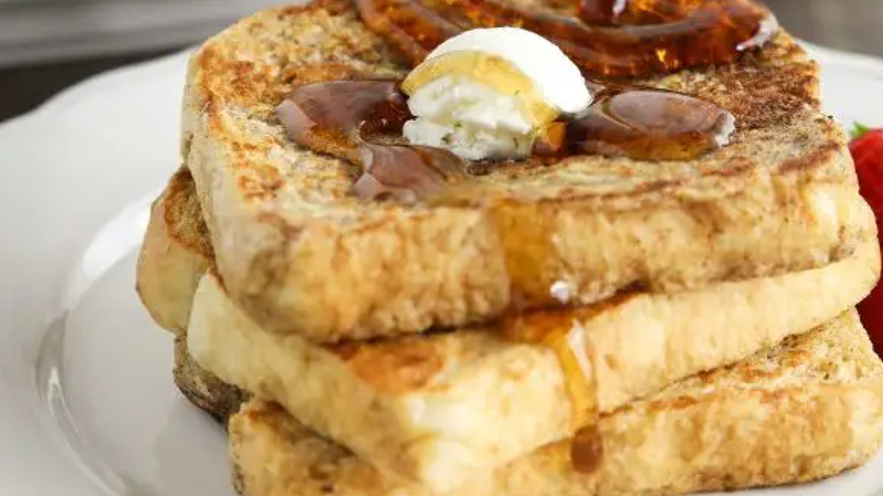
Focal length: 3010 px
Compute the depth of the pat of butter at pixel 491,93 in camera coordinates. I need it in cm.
50.9 cm.
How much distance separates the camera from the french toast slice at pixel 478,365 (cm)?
48.0 cm.
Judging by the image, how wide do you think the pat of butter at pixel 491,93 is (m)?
0.029 m.
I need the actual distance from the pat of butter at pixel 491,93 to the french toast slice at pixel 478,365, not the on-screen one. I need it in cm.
5.3 cm.
